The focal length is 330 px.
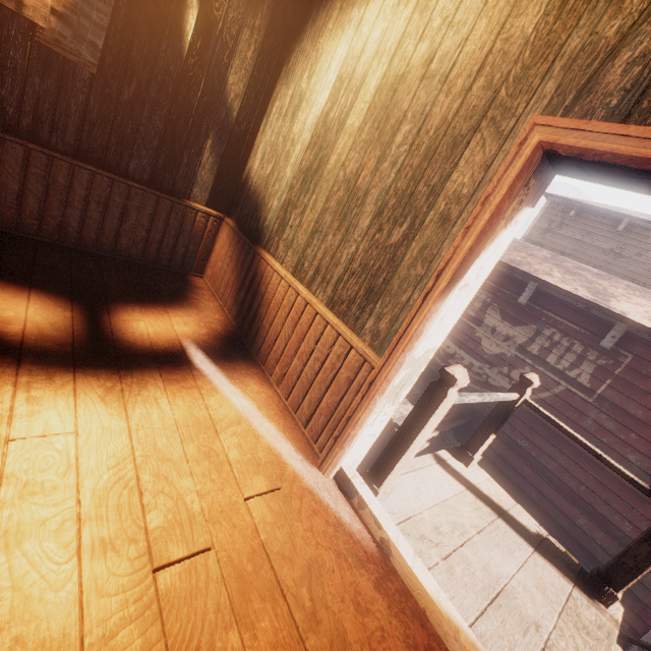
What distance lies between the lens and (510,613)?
2086 mm

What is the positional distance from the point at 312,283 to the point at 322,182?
0.87m

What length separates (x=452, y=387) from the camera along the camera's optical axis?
6.72 ft

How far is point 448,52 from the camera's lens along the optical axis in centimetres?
201

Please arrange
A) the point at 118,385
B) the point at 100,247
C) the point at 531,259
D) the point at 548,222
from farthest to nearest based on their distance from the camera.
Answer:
the point at 548,222 > the point at 531,259 > the point at 100,247 > the point at 118,385

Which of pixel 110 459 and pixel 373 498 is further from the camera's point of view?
pixel 373 498

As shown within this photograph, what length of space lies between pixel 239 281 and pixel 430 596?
3.00m

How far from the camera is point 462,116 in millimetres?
1884

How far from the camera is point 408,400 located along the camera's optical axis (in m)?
6.63

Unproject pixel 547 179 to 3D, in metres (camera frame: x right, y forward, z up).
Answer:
(1.14, 1.67, 0.75)

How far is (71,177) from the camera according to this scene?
120 inches

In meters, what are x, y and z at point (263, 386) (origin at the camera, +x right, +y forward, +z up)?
(-0.53, 2.78, -0.52)

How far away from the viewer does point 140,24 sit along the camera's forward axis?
9.14ft

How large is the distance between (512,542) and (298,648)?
2.24 m

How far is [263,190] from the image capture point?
3.46m

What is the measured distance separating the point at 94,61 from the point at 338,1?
218 cm

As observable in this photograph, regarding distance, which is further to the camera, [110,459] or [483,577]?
[483,577]

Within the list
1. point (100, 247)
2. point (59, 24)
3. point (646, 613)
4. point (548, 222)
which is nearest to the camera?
point (59, 24)

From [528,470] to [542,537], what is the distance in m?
3.92

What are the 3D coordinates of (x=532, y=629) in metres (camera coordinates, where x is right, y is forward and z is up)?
(1.31, 2.06, -1.93)

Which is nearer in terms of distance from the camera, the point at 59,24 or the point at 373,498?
the point at 373,498

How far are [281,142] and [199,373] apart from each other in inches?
96.0

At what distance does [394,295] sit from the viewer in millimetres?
2068
